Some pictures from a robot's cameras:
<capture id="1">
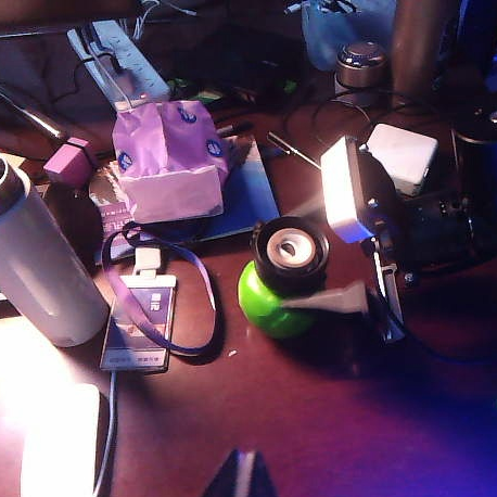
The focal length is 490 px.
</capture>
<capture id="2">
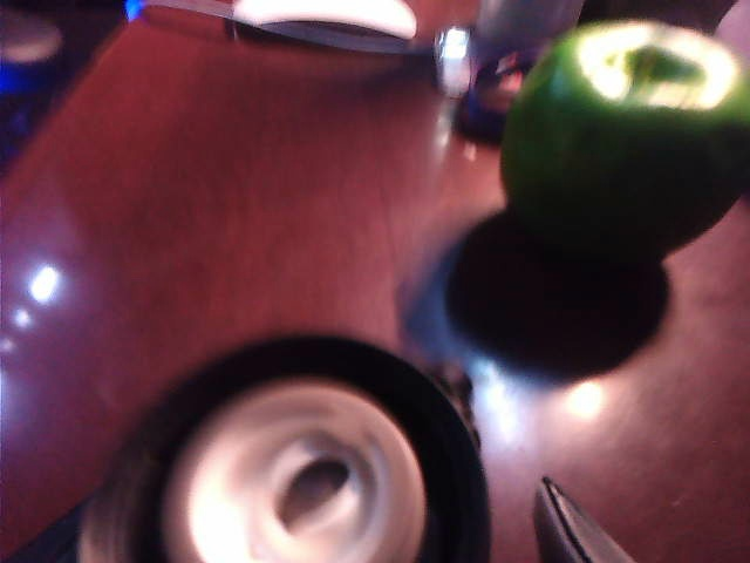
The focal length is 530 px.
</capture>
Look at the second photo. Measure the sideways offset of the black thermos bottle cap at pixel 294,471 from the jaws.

0.6 cm to the left

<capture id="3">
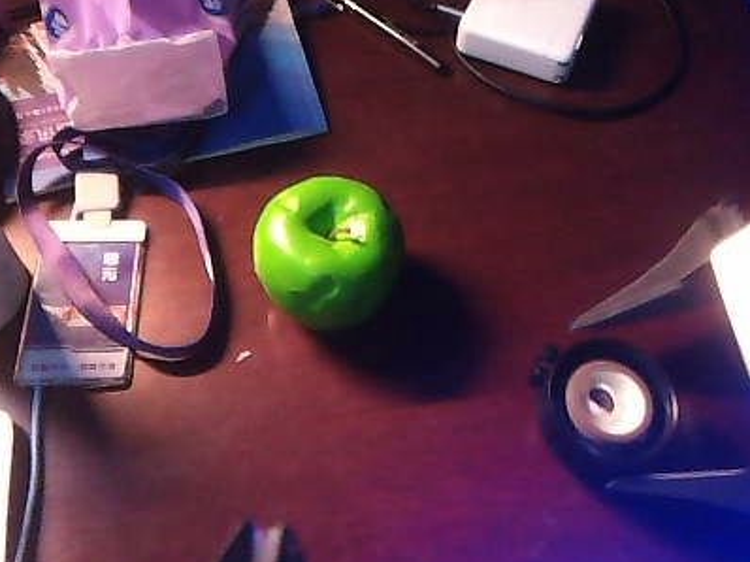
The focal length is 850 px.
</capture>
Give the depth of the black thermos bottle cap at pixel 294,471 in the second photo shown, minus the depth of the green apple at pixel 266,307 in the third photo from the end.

-33.6 cm

